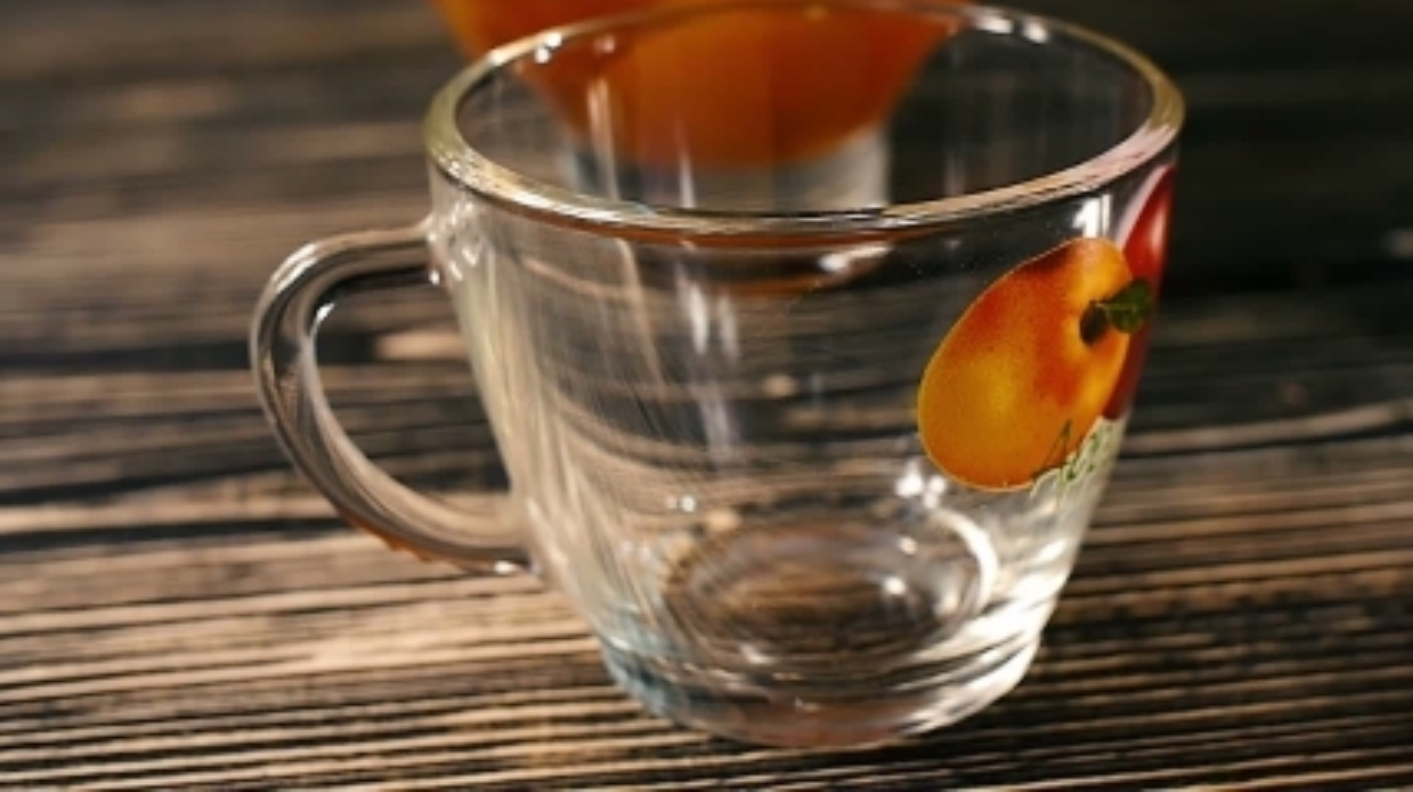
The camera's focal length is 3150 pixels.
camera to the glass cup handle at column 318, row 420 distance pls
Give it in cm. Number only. 37.6
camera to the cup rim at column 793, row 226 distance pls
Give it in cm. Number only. 34.4
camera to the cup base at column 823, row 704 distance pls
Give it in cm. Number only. 37.2
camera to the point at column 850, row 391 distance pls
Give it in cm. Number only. 39.6
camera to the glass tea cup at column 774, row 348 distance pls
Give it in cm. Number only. 38.2
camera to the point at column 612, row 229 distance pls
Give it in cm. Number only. 35.1
